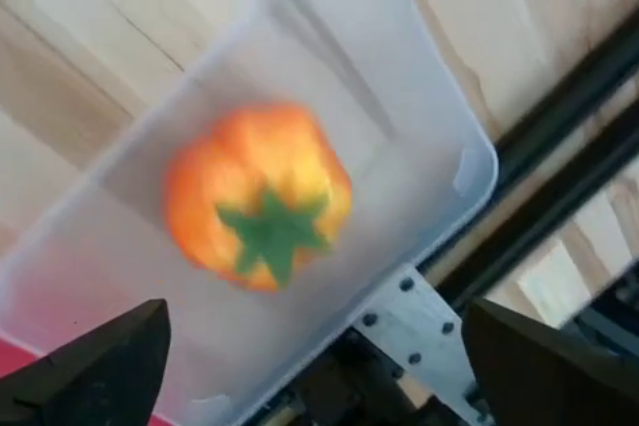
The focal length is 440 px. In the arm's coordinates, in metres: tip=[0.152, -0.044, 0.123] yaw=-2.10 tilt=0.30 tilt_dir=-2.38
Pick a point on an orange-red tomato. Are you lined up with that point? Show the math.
Orange-red tomato: pixel (258, 182)
Going straight down, the gripper lands at: (252, 219)
Offset right in the picture ≈ 0.003 m
Offset up in the picture ≈ 0.015 m
Picture right, in the arm's axes = (cos(yaw), sin(yaw)) = (cos(-2.10), sin(-2.10)) = (-0.505, -0.863)
Picture up, in the arm's axes = (-sin(yaw), cos(yaw)) = (0.863, -0.505)
Move = offset right · picture right + offset up · picture up = 0.003 · (-0.505, -0.863) + 0.015 · (0.863, -0.505) = (0.011, -0.010) m
Goal = tip + move = (0.152, -0.044) + (0.011, -0.010) = (0.163, -0.054) m
Length of the move = √(0.011² + (-0.010)²) = 0.015 m
Lined up (within 0.02 m)? 0.015 < 0.02, so yes
